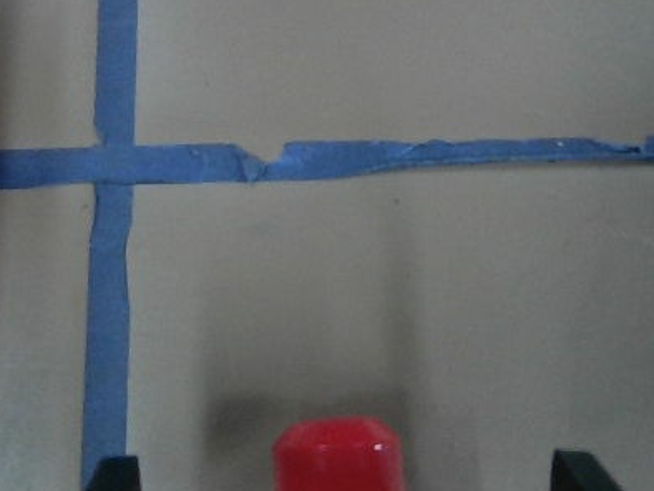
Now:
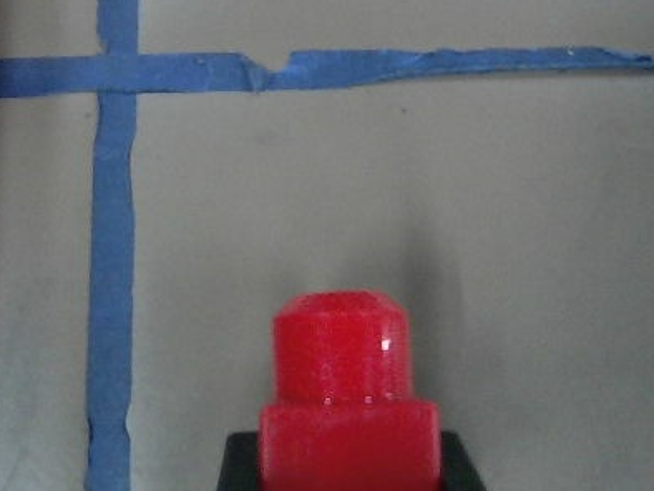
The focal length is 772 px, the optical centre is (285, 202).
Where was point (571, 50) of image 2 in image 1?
[561, 141]
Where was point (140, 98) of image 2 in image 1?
[136, 189]
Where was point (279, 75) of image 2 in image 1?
[273, 166]
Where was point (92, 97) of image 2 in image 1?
[89, 188]
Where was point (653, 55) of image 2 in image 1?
[641, 146]
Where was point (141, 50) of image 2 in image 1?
[138, 141]
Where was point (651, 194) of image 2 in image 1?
[640, 286]
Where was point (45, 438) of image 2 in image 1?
out of view
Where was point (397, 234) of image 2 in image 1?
[389, 326]
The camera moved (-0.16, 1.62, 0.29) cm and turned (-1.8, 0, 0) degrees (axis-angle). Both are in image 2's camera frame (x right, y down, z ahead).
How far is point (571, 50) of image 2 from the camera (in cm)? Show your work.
Match in image 1: (561, 141)
Lens distortion: small
Corrected for the turn = (561, 141) rotated by (1.8, 0, 0) degrees = (562, 117)
Disparity in y = 117 - 50 = 67 px
Pixels from centre = 117 - 202 = -85 px
Depth = (focal length * move down - pixels from centre * move ahead) / disparity = (772 * 1.62 - (-85) * 0.29) / 67 = (1250.64 - (-24.65)) / 67 = 1275.29 / 67 = 19.0 cm
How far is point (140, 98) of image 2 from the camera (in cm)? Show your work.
Match in image 1: (136, 189)
Lens distortion: small
Corrected for the turn = (136, 189) rotated by (1.8, 0, 0) degrees = (136, 165)
Disparity in y = 165 - 98 = 67 px
Pixels from centre = 165 - 202 = -37 px
Depth = (focal length * move down - pixels from centre * move ahead) / disparity = (772 * 1.62 - (-37) * 0.29) / 67 = (1250.64 - (-10.73)) / 67 = 1261.37 / 67 = 18.8 cm
